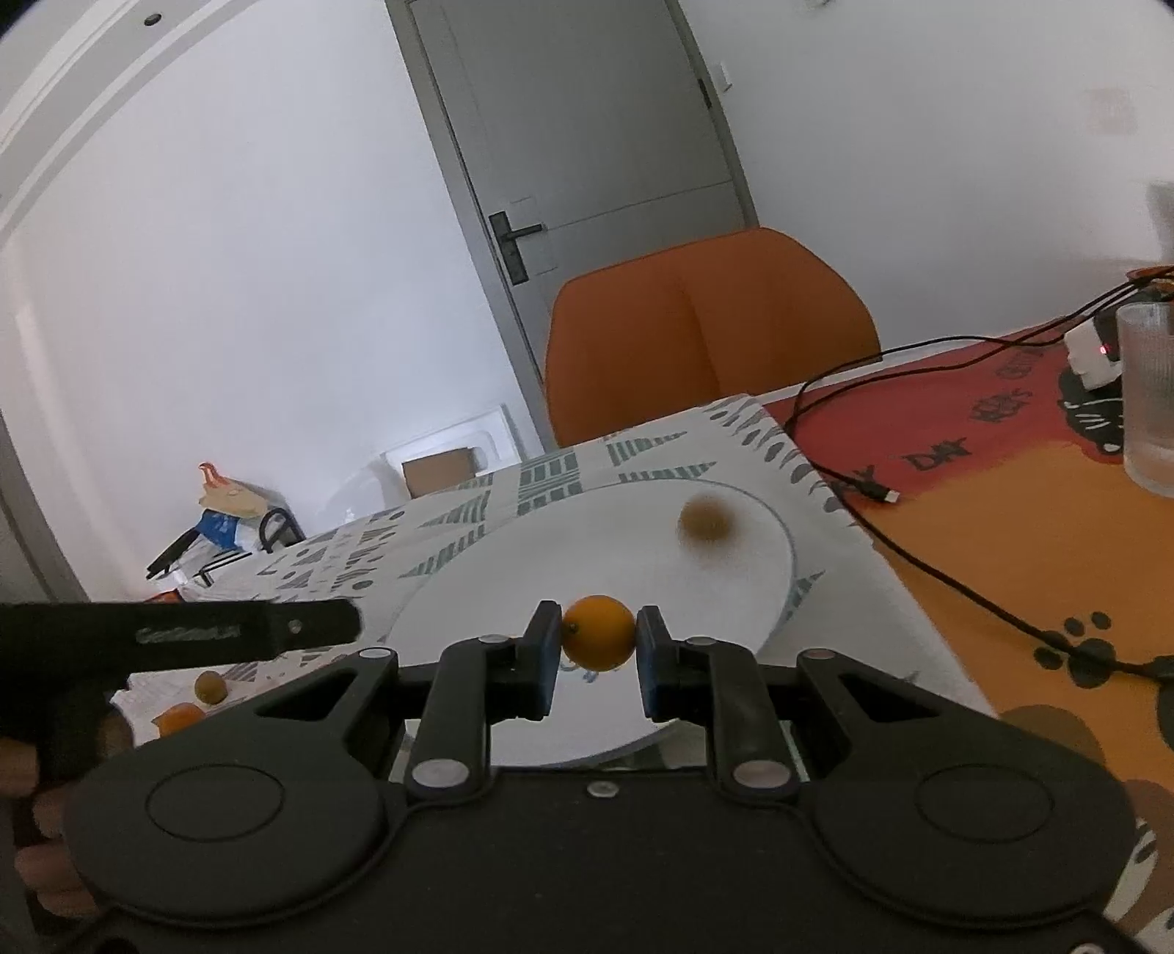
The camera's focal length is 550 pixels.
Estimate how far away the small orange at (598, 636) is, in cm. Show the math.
Physical size ~ 1.9 cm
Opposite edges: (598, 595), (598, 672)
Size in pixels = 672 - 595 = 77 px
Depth = focal length * physical size / size in pixels = 550 * 1.9 / 77 = 13.6 cm
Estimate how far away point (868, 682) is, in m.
0.076
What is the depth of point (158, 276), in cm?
145.2
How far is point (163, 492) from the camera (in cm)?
177.1
